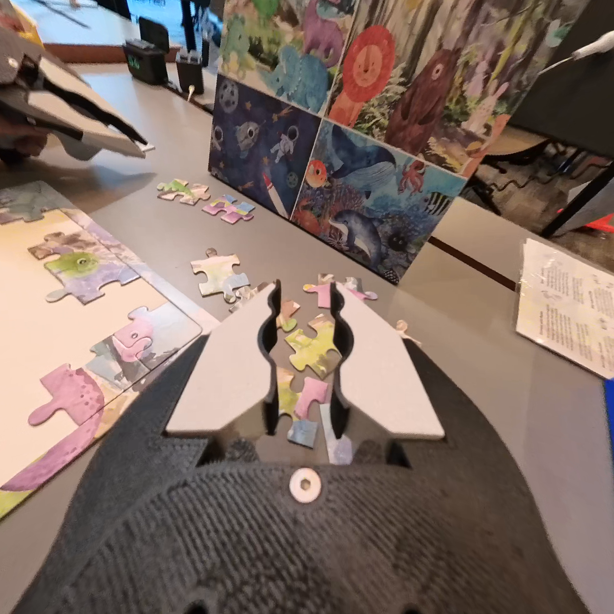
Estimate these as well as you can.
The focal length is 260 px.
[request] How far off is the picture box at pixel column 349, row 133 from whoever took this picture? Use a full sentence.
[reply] The picture box at pixel column 349, row 133 has a depth from the camera of 251 mm.
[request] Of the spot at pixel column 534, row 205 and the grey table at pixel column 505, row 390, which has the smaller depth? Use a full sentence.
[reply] Of the spot at pixel column 534, row 205 and the grey table at pixel column 505, row 390, the shallower in depth is the grey table at pixel column 505, row 390.
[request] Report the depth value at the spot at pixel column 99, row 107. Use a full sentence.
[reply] Along the camera's viewing axis, the spot at pixel column 99, row 107 is 288 mm out.
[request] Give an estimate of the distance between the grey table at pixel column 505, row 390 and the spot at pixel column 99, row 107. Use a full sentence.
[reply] As the crow flies, the grey table at pixel column 505, row 390 to the spot at pixel column 99, row 107 is 503 mm.
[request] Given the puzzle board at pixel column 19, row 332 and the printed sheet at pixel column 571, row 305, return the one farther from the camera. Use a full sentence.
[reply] Of the pair the puzzle board at pixel column 19, row 332 and the printed sheet at pixel column 571, row 305, the one farther out is the printed sheet.
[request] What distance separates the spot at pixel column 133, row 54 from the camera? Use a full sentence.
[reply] The spot at pixel column 133, row 54 sits 517 mm from the camera.
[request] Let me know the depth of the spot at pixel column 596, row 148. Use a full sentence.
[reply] In this image, the depth of the spot at pixel column 596, row 148 is roughly 195 mm.
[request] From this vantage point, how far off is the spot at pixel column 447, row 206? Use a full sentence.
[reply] In this image, the depth of the spot at pixel column 447, row 206 is roughly 229 mm.
